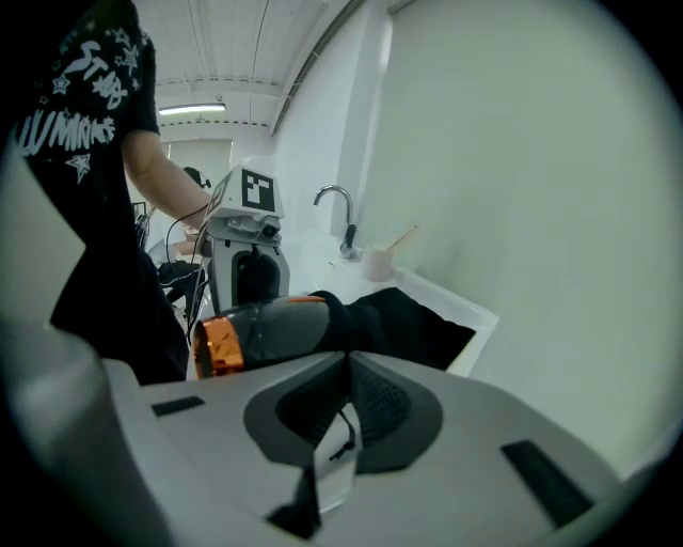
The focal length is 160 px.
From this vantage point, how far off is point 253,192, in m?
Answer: Roughly 0.175 m from the viewpoint.
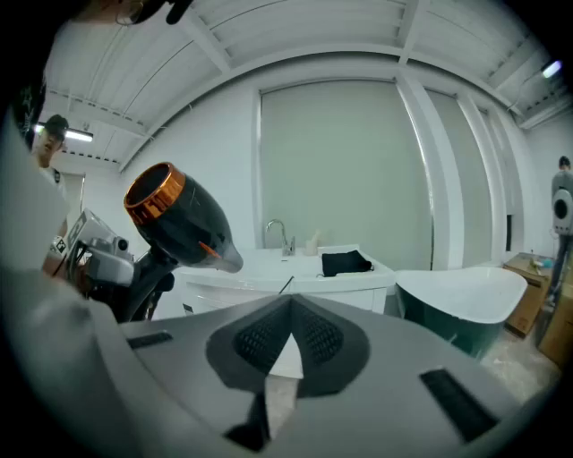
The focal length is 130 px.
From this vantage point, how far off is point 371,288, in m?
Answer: Roughly 0.424 m from the viewpoint.
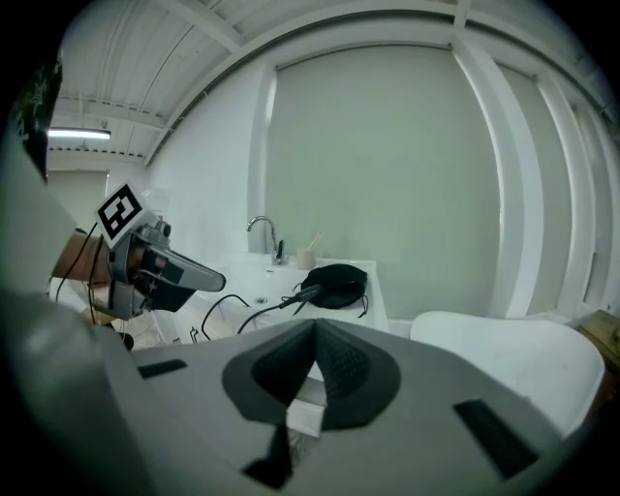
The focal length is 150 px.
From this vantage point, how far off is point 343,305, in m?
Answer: Roughly 0.365 m from the viewpoint.
